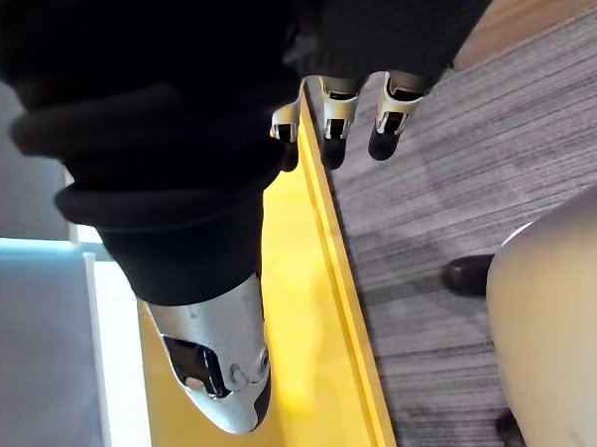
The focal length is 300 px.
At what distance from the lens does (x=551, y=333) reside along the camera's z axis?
4.61 inches

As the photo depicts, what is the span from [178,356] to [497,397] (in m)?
0.64

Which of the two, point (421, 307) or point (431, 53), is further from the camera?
point (421, 307)

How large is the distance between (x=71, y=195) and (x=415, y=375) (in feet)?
2.16

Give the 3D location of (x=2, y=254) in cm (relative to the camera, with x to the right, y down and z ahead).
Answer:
(-74.7, 7.7, 72.9)

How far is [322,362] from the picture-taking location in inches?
17.82

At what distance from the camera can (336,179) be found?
0.71 meters

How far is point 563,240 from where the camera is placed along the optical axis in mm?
124

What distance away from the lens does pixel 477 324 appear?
1.794 ft

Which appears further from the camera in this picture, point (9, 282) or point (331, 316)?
point (9, 282)

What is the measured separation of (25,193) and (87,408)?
611 millimetres

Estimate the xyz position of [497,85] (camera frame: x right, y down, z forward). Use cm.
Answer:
(37.4, -26.0, 59.2)

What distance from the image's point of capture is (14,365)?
0.68 metres

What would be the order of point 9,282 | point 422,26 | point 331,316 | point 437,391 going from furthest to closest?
point 9,282
point 437,391
point 331,316
point 422,26

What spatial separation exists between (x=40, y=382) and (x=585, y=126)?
4.149 feet

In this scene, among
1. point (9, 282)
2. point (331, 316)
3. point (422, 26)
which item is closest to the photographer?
point (422, 26)

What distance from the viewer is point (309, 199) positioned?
503 mm

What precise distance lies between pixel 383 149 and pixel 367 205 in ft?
1.62

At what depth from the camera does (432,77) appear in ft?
0.30

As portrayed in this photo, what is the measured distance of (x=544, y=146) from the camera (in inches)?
21.43

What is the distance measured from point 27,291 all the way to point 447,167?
3.428 feet

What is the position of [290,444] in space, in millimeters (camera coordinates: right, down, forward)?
(-13, 341, 455)

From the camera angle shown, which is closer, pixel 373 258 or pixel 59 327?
pixel 373 258
